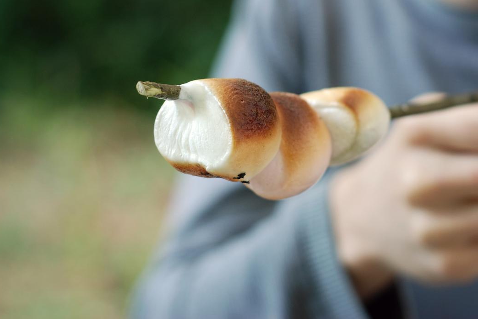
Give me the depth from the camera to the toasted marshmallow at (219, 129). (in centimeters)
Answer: roughly 21.2 centimeters
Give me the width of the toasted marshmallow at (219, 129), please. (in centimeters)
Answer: roughly 2.5 centimeters
